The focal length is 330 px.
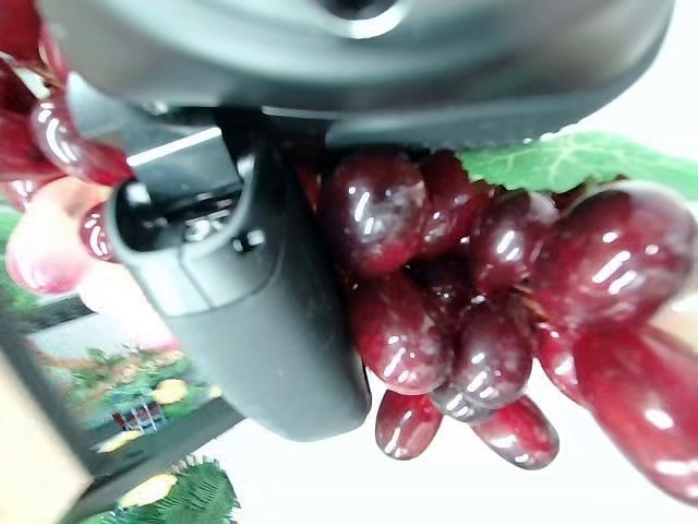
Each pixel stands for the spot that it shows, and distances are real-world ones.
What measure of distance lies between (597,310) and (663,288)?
0.011 m

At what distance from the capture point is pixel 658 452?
6.0cm

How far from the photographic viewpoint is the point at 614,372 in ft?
0.217

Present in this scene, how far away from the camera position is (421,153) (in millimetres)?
74

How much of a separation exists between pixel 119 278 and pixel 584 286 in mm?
111

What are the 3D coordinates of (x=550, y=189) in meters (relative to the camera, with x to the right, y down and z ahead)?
(0.050, -0.020, 0.079)

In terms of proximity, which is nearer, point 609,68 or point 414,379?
point 609,68

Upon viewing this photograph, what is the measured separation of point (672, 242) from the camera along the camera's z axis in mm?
59

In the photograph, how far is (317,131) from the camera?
0.062 meters

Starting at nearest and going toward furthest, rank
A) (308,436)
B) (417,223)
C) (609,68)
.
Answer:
(609,68) < (417,223) < (308,436)

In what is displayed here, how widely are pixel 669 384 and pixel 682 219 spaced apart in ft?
0.103

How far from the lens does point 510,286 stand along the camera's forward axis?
8.1 centimetres

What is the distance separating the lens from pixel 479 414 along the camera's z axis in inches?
3.91

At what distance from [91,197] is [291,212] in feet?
0.195

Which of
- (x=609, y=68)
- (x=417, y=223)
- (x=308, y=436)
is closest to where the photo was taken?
(x=609, y=68)

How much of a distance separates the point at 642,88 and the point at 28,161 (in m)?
0.271

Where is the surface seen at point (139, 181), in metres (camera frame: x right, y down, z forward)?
(-0.038, -0.017, 0.061)

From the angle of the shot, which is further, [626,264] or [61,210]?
[61,210]

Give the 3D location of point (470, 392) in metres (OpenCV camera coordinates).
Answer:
(0.032, 0.030, 0.082)

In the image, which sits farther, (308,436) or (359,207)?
(308,436)

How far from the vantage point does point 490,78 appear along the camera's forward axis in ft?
0.155

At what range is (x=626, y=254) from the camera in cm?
6.1

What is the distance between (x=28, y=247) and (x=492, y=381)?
0.118 metres
